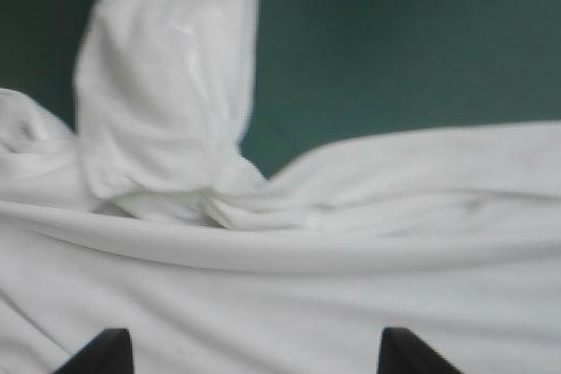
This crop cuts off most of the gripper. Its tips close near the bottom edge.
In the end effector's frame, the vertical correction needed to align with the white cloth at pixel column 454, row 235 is 55 millimetres down.
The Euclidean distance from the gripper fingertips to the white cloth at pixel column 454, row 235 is 263 millimetres.
